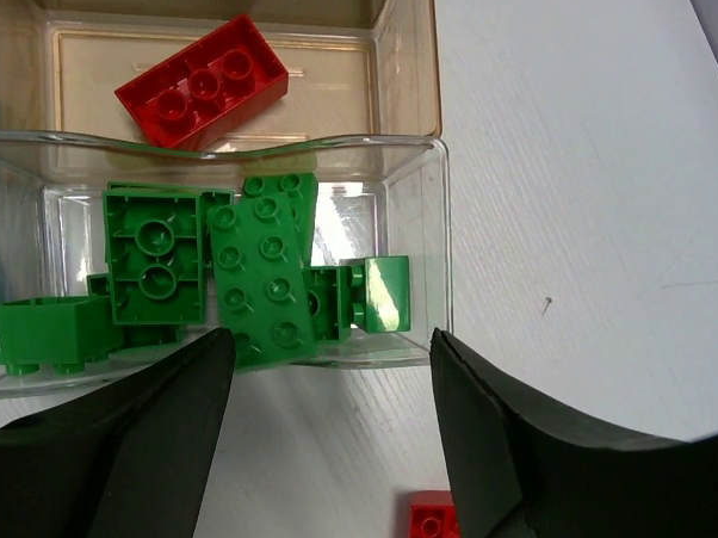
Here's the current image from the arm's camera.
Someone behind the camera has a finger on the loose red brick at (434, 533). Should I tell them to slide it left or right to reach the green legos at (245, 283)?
left

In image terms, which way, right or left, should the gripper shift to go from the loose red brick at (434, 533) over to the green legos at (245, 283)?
left

